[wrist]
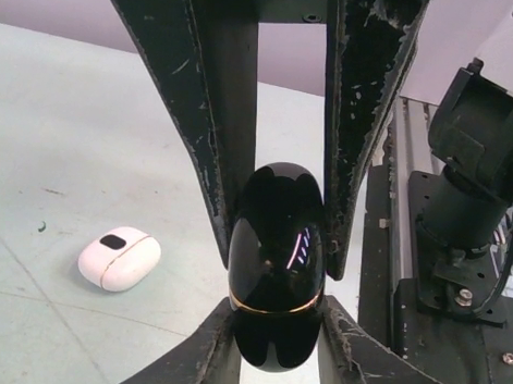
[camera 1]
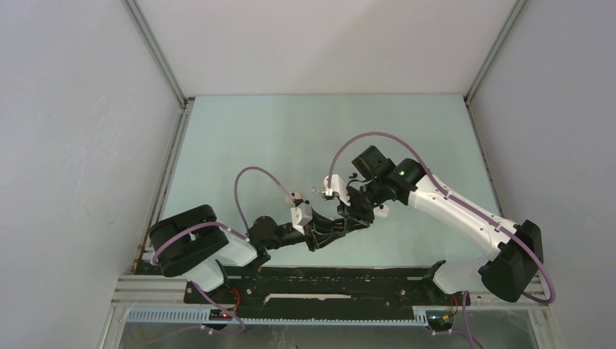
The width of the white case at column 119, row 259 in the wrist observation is 5.2 centimeters.
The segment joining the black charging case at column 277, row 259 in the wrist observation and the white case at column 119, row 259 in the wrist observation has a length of 23.8 centimeters.
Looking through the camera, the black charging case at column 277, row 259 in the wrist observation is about 10.9 centimeters away.
